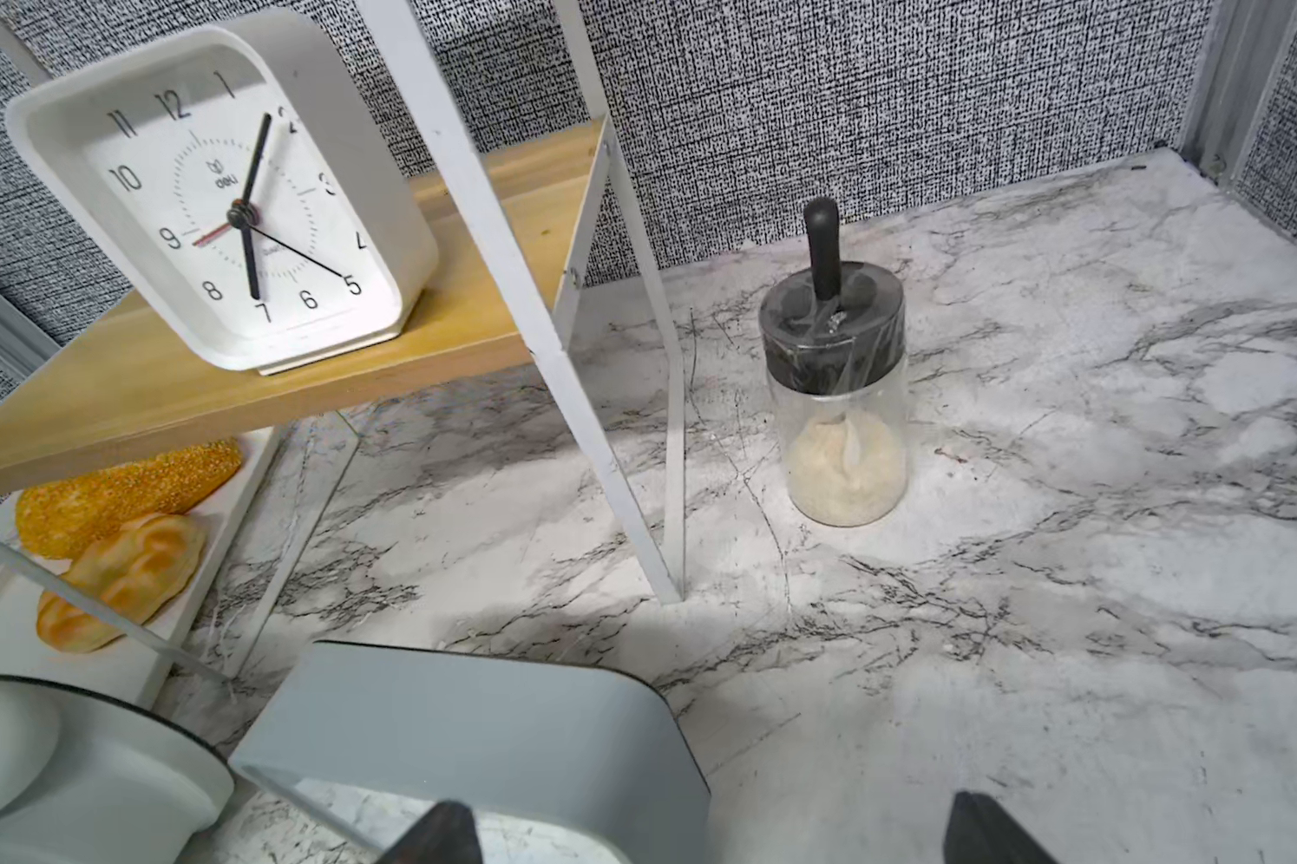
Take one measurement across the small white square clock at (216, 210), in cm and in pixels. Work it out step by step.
True span ≈ 9.4 cm
Opposite edges: (115, 263), (375, 127)
Span in pixels = √((375 - 115)² + (263 - 127)²) = 293 px
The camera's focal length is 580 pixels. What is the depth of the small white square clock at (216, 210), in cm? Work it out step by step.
Distance from the camera = focal length · true span / span in pixels = 580 · 9.4 / 293 = 18.6 cm
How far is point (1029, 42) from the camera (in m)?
0.460
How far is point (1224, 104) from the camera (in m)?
0.456
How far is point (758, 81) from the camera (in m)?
0.487
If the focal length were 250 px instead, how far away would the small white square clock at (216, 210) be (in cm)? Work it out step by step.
Distance from the camera = focal length · true span / span in pixels = 250 · 9.4 / 293 = 8.0 cm
